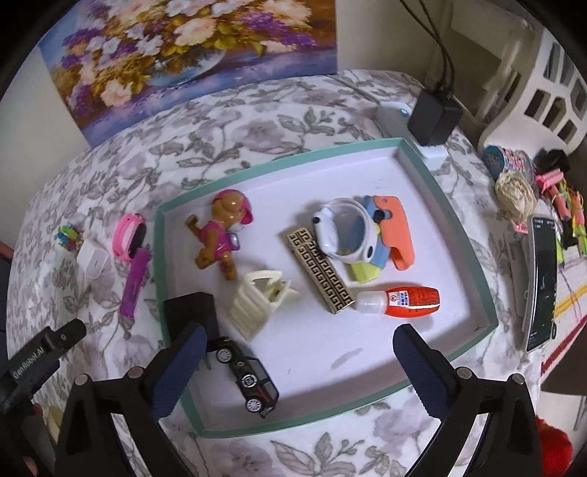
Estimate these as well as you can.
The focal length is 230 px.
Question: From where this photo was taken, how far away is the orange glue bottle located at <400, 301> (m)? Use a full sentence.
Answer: In this image, the depth of the orange glue bottle located at <400, 301> is roughly 0.168 m.

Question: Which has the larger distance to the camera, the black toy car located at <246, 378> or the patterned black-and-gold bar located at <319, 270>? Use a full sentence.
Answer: For the black toy car located at <246, 378> versus the patterned black-and-gold bar located at <319, 270>, the deeper object is the patterned black-and-gold bar.

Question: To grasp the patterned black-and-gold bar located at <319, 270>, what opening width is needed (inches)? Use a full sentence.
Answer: Edge to edge, the patterned black-and-gold bar located at <319, 270> spans 0.8 in.

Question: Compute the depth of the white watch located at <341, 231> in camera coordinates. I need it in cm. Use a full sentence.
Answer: From where the picture was taken, the white watch located at <341, 231> is about 19.8 cm away.

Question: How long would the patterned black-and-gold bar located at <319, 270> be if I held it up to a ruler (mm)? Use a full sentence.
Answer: Judging from the image, the patterned black-and-gold bar located at <319, 270> is about 80 mm long.

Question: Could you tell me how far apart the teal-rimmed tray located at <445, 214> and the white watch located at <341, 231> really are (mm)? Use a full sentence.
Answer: In the real scene, the teal-rimmed tray located at <445, 214> and the white watch located at <341, 231> are separated by 118 mm, point to point.

